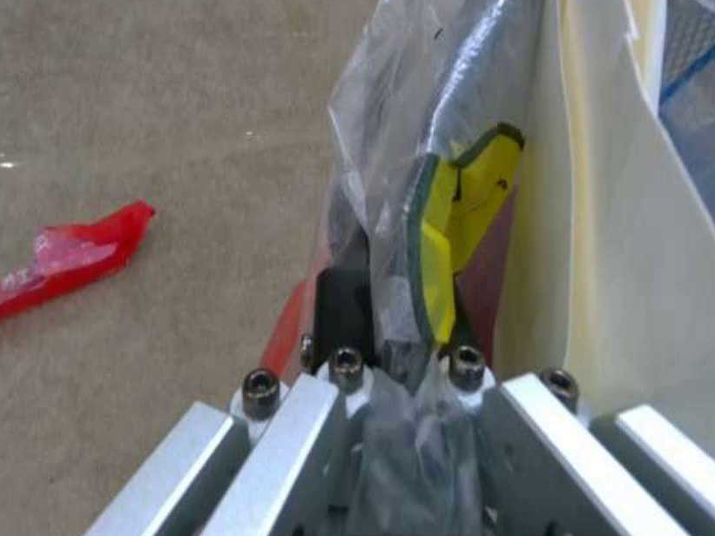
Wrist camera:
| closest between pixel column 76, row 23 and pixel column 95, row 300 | Pixel column 95, row 300 |
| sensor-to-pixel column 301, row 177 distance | 24.8 in |
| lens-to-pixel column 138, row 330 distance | 18.6 in |
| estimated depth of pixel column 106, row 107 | 23.4 in |
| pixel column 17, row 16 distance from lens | 24.6 in |
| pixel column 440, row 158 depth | 4.5 in |
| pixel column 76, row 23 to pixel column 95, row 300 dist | 15.4 in |
